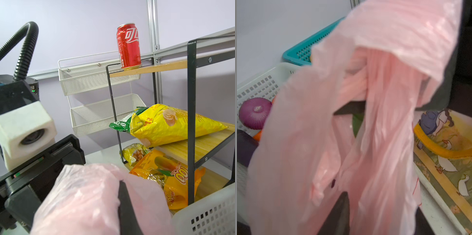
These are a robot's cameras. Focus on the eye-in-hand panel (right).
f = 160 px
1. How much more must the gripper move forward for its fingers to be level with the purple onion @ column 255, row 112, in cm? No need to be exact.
28 cm.
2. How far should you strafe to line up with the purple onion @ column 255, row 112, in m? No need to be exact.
Left 0.28 m.
